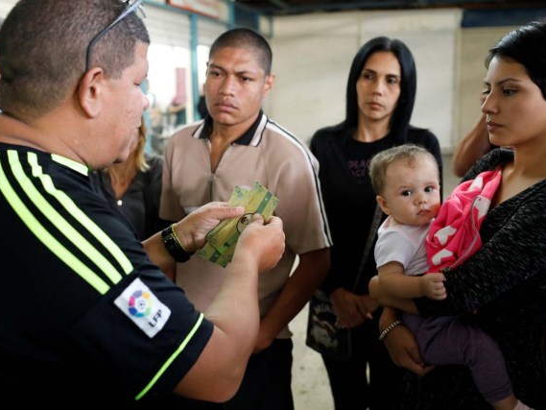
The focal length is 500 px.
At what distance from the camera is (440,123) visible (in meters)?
12.2

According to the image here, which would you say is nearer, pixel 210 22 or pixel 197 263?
pixel 197 263

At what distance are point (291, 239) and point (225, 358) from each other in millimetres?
993

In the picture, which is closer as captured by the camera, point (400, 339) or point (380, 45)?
point (400, 339)

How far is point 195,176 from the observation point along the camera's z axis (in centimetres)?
205

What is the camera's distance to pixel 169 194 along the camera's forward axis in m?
2.16

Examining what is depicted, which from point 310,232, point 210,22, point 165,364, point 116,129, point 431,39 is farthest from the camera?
point 431,39

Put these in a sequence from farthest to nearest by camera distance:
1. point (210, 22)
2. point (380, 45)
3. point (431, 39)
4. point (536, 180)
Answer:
point (431, 39) > point (210, 22) > point (380, 45) > point (536, 180)

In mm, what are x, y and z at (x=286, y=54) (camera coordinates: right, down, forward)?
(334, -3770, 12624)

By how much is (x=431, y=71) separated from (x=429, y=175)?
36.7 feet

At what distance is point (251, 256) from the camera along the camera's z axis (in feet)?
4.08

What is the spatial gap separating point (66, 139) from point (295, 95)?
12095 millimetres

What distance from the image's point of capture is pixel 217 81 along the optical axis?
206 centimetres

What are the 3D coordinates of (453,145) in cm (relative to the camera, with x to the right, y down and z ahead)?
(439, -145, 1235)

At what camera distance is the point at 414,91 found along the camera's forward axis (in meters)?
2.38

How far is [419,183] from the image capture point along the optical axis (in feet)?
5.88

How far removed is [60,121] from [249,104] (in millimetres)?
1097

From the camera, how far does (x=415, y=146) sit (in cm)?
190

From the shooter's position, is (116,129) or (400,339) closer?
(116,129)

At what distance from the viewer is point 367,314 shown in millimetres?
2128

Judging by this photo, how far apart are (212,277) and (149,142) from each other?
16.2 feet

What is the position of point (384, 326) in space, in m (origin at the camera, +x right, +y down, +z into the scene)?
(0.39, 0.43, 1.78)

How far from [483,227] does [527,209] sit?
19 cm
